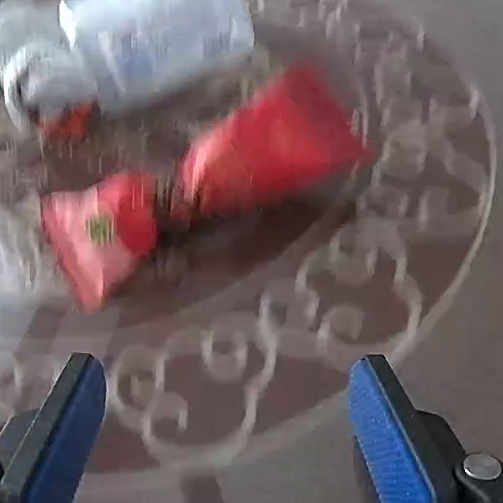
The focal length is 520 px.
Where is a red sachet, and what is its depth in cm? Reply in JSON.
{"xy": [291, 138], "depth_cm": 17.6}
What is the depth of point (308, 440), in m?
0.140
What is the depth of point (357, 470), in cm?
13.1
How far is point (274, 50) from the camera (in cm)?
26.5
